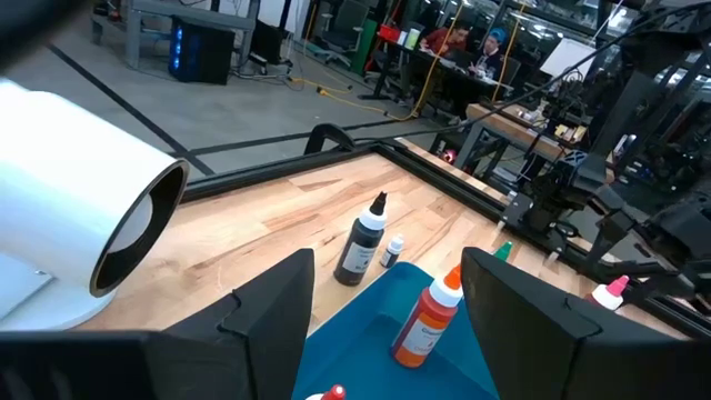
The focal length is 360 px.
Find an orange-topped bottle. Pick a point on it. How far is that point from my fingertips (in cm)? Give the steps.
Where the fingertips would meet: pixel (391, 266), depth ~ 11.0 cm
Orange-topped bottle: pixel (433, 311), depth ~ 31.0 cm
Ahead = object depth - fingertip depth = 31.0 - 11.0 = 20.0 cm
Right of the fingertips ~ 5.5 cm
Down from the fingertips ~ 7.4 cm
Straight-line distance = sqrt(ahead**2 + right**2 + down**2) = sqrt(20.0**2 + 5.5**2 + 7.4**2) = 22.0 cm
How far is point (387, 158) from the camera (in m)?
0.812
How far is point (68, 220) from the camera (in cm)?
20.3
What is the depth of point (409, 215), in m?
0.620
